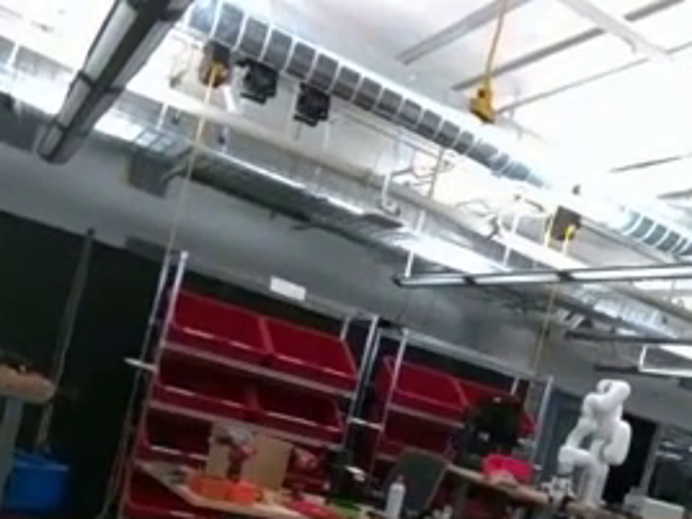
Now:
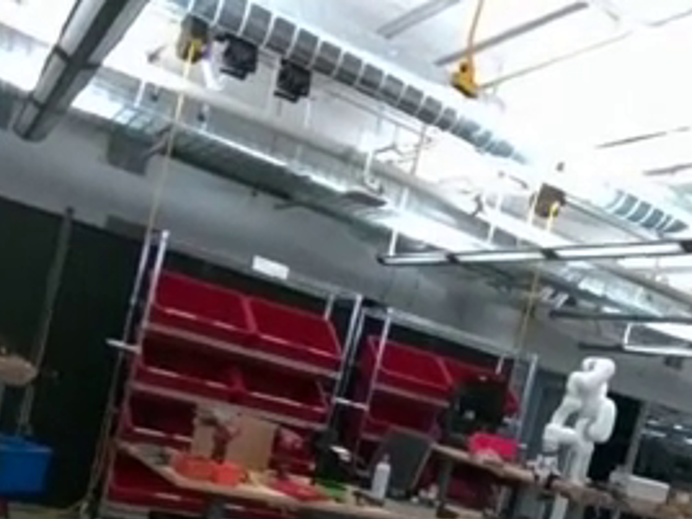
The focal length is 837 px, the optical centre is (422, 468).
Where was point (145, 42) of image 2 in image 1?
[167, 67]
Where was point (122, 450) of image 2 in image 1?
[138, 468]
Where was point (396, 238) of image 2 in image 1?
[412, 260]
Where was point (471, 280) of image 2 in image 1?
[487, 301]
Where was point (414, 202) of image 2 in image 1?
[431, 225]
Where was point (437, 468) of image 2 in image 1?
[452, 489]
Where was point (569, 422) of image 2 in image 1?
[584, 443]
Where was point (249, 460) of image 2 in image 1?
[263, 479]
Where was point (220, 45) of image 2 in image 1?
[241, 70]
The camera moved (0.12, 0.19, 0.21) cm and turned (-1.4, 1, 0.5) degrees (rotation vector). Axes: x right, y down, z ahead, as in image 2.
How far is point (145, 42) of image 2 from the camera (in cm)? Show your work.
Match in image 1: (167, 67)
Lens distortion: small
Without the rotation = (167, 67) rotated by (1.4, -1, -0.5) degrees = (144, 42)
Parallax in x = 144 - 145 = -1 px, too small to triangulate
Depth by eye ~ 416.3 cm
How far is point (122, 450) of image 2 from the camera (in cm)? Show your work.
Match in image 1: (138, 468)
Lens distortion: small
Without the rotation = (138, 468) rotated by (1.4, -1, -0.5) degrees = (121, 450)
Parallax in x = 121 - 122 = -1 px, too small to triangulate
Depth by eye ~ 343.1 cm
